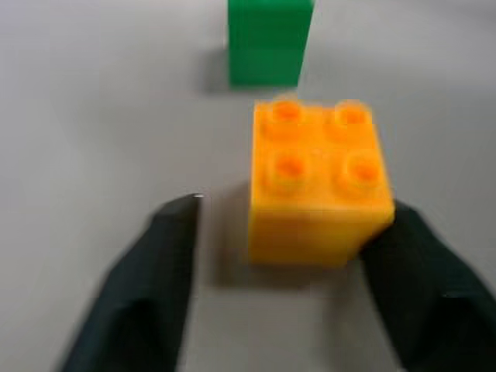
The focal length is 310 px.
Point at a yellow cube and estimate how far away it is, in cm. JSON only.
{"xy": [318, 187], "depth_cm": 7.5}
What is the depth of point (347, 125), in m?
0.083
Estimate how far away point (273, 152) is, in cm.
8.0
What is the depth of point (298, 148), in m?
0.081
